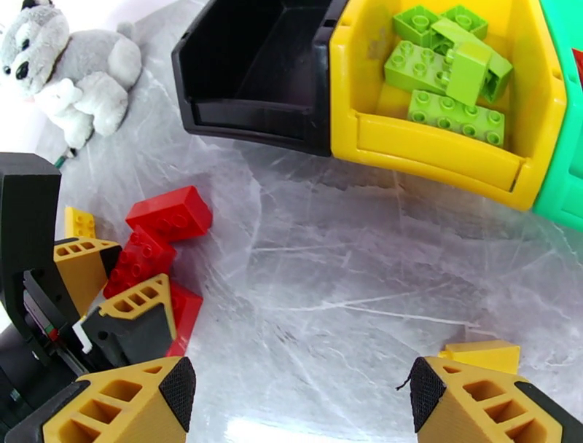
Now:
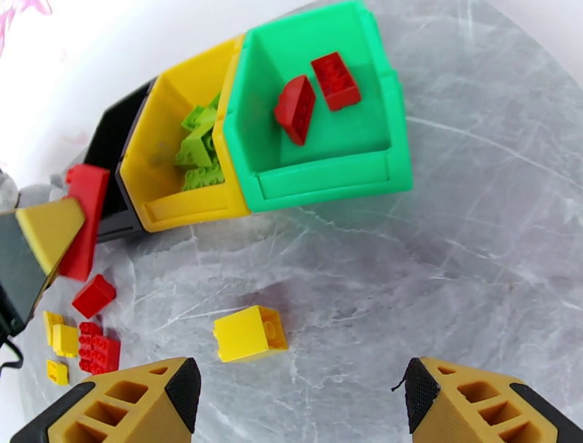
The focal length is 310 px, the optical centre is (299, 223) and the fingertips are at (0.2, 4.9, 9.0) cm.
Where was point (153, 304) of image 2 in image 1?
[295, 266]
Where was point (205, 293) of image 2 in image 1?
[407, 284]
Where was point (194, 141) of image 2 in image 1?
[470, 64]
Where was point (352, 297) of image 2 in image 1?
[568, 344]
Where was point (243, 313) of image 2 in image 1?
[500, 353]
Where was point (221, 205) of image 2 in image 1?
[503, 184]
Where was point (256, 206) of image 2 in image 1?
[545, 211]
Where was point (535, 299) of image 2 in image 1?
out of view
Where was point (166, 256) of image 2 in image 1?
[337, 198]
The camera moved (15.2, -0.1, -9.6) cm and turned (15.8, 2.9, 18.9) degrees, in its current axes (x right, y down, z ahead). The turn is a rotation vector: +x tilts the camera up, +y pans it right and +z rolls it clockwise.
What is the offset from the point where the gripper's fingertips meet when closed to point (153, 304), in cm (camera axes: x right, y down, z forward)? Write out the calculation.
In image 1: (295, 266)
Lens distortion: too large to triangulate
Depth by eye ≈ 27.6 cm
Right of the camera ≈ -14.6 cm
Down from the camera ≈ 8.1 cm
From the fingertips = (right, down, depth) - fingertips = (-14.6, 8.1, 27.6) - (0.2, 4.9, 9.0) = (-14.8, 3.2, 18.6) cm
If I closed now, would that point be between the fingertips? no
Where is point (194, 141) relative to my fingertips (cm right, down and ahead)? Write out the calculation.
In image 1: (470, 64)
Lens distortion: too large to triangulate
Depth by eye ≈ 25.4 cm
Right of the camera ≈ -9.2 cm
Down from the camera ≈ -7.2 cm
From the fingertips = (right, down, depth) - fingertips = (-9.2, -7.2, 25.4) - (0.2, 4.9, 9.0) = (-9.4, -12.1, 16.4) cm
If I closed now, would that point be between the fingertips? no
